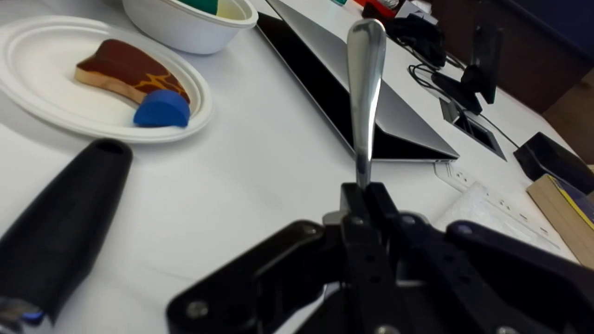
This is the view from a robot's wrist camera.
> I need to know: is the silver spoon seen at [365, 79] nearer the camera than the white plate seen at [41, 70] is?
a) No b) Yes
b
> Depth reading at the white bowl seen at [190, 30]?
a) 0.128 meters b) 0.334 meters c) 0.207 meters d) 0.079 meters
b
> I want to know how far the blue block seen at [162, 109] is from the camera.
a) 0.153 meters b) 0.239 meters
b
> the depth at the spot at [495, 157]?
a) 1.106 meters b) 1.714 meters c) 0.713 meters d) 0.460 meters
c
